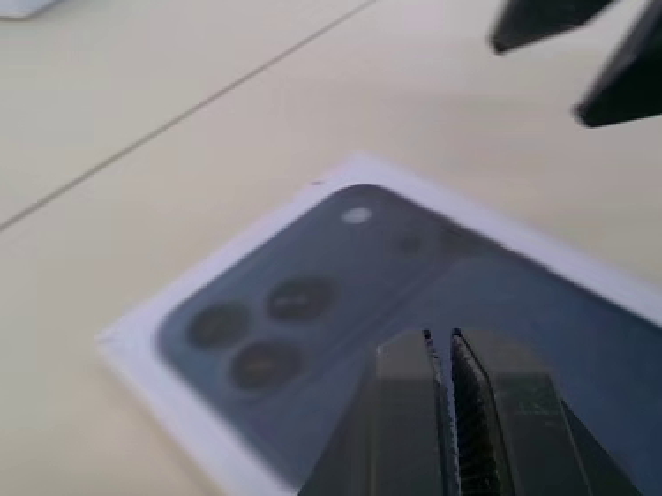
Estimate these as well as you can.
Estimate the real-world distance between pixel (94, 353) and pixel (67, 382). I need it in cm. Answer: The distance from pixel (94, 353) to pixel (67, 382) is 1 cm.
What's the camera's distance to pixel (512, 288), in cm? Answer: From the lens, pixel (512, 288) is about 20 cm away.
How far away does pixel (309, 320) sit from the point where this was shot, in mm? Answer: In this image, the depth of pixel (309, 320) is roughly 203 mm.
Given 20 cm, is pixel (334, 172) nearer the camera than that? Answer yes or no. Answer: No
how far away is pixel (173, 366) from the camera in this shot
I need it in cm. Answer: The distance between the lens and pixel (173, 366) is 20 cm.
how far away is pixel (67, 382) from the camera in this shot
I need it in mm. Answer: Measured from the camera, pixel (67, 382) is 196 mm away.
